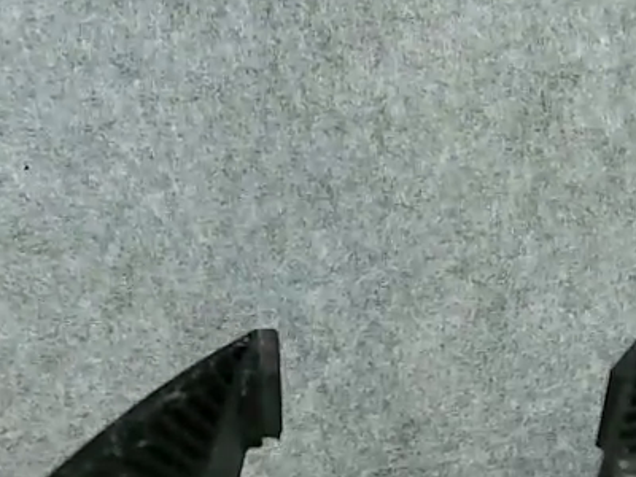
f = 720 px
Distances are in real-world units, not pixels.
Question: Report the point-to-point distance between the spot at pixel 428,328 and the spot at pixel 253,58. No need to be exact. Tell me briefly.
Answer: Around 4 inches.

Question: How much distance lies between the spot at pixel 352,234 and the spot at pixel 81,353, point to point? No need to be exact. Answer in a sentence.
Answer: That's roughly 4 inches.

Question: Report the depth value at the spot at pixel 428,328. No need to be exact. Tell me briefly.
Answer: Somewhere near 10 inches.

Question: Find the depth of the spot at pixel 81,353. No need to be exact. Answer in a sentence.
Answer: That's 10 inches.

